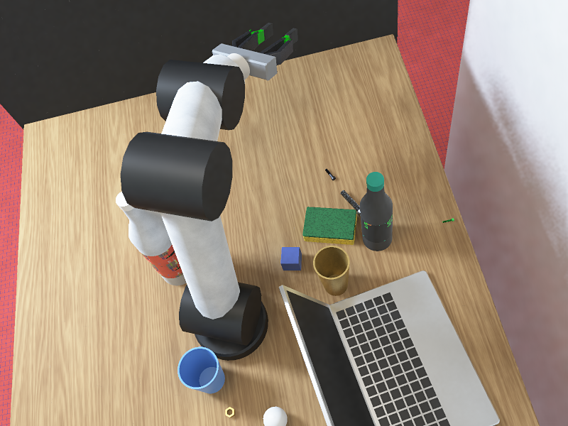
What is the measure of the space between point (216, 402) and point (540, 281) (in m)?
0.811

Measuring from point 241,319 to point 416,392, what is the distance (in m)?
0.336

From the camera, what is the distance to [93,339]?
1.213 metres

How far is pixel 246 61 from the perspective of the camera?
1083 mm

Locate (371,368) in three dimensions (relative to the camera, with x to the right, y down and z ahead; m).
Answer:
(0.159, 0.282, 1.089)

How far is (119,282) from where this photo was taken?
4.149ft

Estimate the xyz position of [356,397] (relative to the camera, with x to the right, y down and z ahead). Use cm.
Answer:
(12.4, 31.6, 102.9)

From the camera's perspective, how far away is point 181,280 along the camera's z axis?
122.1 cm

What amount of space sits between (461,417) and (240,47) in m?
0.774

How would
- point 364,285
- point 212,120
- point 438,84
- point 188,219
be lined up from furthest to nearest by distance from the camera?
point 438,84
point 364,285
point 212,120
point 188,219

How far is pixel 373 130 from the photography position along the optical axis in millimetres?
1347

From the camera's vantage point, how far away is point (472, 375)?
1057mm

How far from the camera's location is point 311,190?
4.260 feet

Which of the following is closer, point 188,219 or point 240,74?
point 188,219

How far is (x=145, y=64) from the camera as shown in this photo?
1.414m

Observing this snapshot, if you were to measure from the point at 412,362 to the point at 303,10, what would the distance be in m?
0.801

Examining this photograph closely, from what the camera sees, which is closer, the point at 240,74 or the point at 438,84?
the point at 240,74
